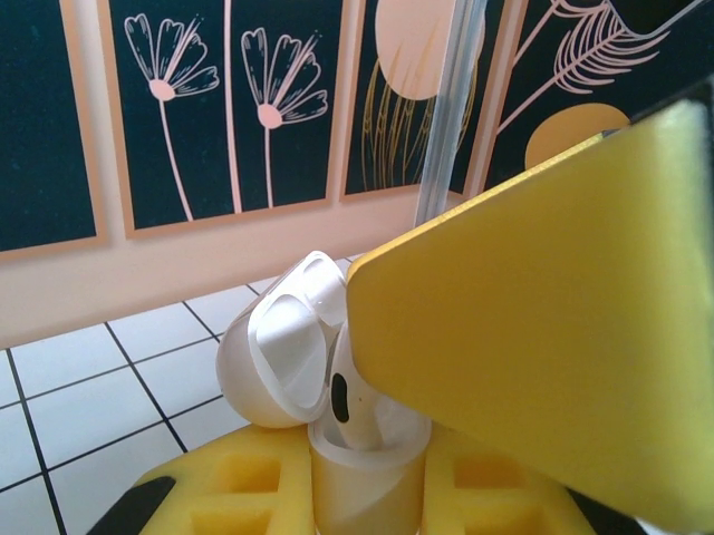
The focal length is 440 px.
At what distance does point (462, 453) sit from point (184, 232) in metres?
0.584

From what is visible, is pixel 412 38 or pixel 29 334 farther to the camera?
pixel 412 38

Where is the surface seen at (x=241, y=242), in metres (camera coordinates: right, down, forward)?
(-0.170, -0.041, 0.661)

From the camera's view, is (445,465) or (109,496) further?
(109,496)

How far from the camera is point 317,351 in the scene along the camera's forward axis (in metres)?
0.082

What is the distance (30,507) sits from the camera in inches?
13.26

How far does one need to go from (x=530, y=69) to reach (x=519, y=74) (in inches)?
0.77

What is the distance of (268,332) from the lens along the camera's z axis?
0.249ft

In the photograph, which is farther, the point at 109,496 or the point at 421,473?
the point at 109,496

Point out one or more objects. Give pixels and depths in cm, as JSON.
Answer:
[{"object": "white charging case", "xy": [365, 482], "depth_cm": 6.7}, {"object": "white earbud", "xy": [350, 398], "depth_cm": 7.1}]

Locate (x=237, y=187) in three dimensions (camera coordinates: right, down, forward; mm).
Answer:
(-166, -116, 620)

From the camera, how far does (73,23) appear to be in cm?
42.8

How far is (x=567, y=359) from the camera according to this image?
0.128 feet

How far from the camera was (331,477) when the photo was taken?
0.069 m

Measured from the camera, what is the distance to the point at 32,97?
16.89 inches

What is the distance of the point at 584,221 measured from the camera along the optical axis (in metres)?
0.037

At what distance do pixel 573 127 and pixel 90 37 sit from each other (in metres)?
0.675

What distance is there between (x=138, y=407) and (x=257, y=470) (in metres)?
0.432
